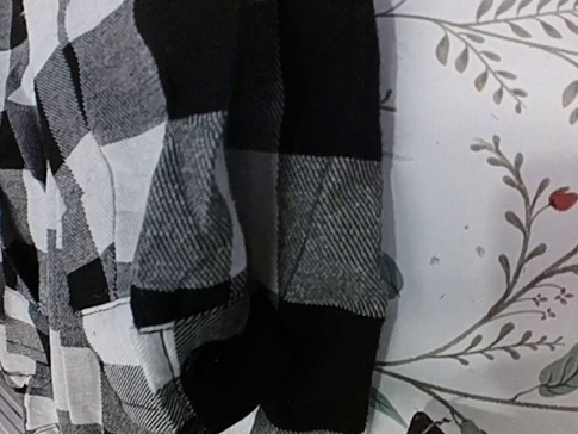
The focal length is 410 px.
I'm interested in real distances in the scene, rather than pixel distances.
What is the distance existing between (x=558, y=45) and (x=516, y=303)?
0.061 meters

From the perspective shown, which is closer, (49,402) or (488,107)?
(488,107)

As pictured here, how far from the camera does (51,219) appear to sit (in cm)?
12.9

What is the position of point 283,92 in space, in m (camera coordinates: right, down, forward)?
(-0.002, -0.031, 0.097)

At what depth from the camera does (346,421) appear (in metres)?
0.103

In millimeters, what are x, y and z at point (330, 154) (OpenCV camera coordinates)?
(10, -15, 93)

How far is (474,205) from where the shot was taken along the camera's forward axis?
8.7cm

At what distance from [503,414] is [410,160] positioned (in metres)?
0.071

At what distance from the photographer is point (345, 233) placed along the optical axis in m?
0.096

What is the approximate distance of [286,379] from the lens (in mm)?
106

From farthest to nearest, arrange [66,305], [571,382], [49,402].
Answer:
1. [49,402]
2. [66,305]
3. [571,382]

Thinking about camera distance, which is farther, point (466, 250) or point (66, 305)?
point (66, 305)

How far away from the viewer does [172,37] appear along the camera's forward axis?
0.279ft

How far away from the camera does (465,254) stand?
90 mm

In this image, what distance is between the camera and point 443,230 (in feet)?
0.301

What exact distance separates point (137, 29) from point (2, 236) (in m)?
0.138

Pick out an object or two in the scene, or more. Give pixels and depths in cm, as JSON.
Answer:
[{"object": "hem", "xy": [299, 302], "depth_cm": 10.3}]

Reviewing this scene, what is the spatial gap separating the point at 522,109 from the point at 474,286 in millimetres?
43
